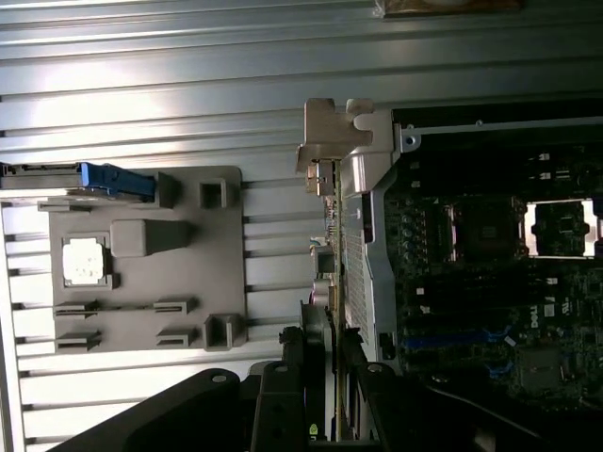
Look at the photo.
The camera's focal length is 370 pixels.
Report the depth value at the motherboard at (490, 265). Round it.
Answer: The motherboard at (490, 265) appears at a camera distance of 41 centimetres.
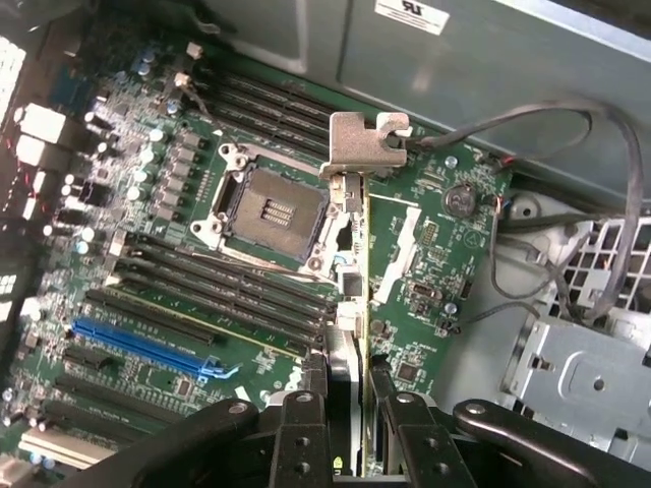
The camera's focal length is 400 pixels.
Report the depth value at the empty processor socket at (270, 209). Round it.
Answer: The empty processor socket at (270, 209) appears at a camera distance of 27 centimetres.
